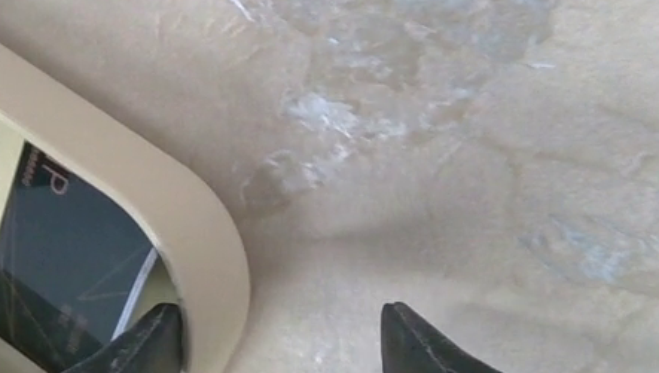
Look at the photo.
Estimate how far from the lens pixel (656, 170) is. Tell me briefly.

14.9 centimetres from the camera.

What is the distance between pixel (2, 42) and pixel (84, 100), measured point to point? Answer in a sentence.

The distance is about 4.2 centimetres.

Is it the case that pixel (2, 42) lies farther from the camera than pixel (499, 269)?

Yes.

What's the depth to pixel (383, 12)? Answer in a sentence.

It's 16.2 centimetres away.

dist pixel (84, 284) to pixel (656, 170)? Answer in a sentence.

They're about 16.0 centimetres apart.

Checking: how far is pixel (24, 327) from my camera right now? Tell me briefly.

Roughly 20.6 centimetres from the viewpoint.

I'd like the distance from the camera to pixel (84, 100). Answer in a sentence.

It's 17.9 centimetres away.

